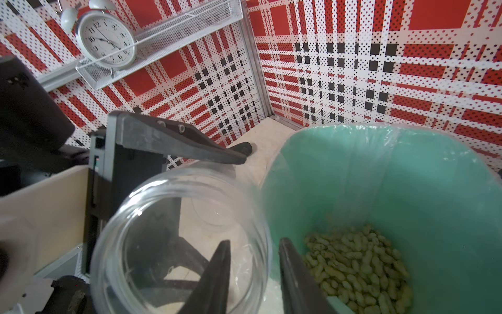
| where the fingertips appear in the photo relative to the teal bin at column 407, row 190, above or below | below |
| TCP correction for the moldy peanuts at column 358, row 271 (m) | right: 0.19, down: 0.23 |
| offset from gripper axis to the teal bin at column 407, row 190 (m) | right: 0.22, down: 0.07 |
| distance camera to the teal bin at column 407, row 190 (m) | 0.25 |
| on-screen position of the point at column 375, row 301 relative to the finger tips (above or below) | below |
